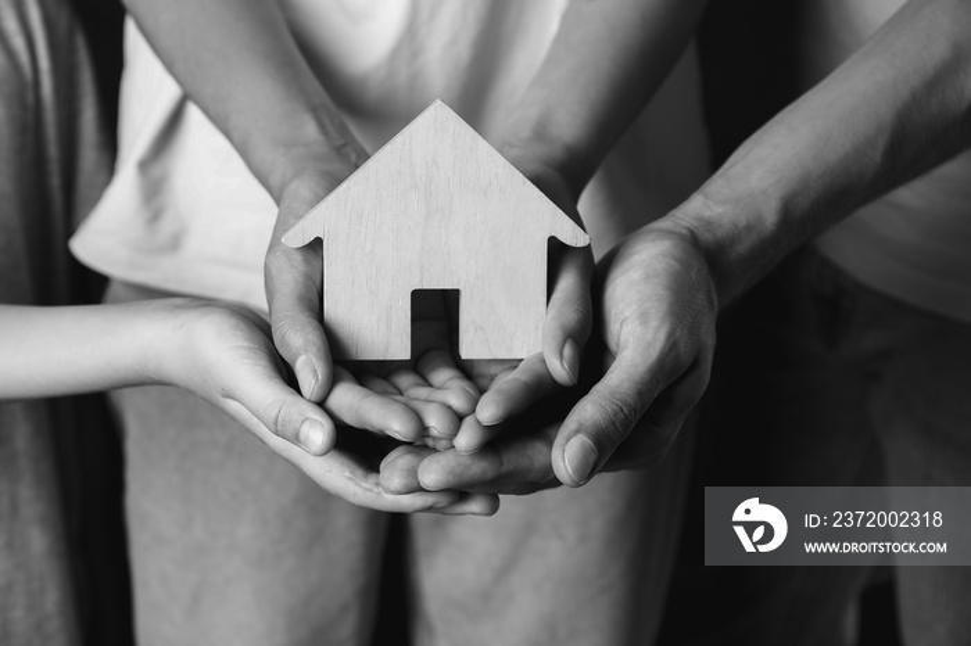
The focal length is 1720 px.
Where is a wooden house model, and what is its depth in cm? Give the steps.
Location: (436, 243)
Edge pixels: (286, 243), (577, 226)
Apparent span = √((577 − 286)² + (243 − 226)²) = 291 px
Physical span ≈ 13.0 cm
Depth = focal length × physical span ÷ apparent span = 1720 × 13.0 ÷ 291 = 76.8 cm
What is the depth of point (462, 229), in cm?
76.7
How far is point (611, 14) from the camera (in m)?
0.86
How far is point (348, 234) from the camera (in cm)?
76.0
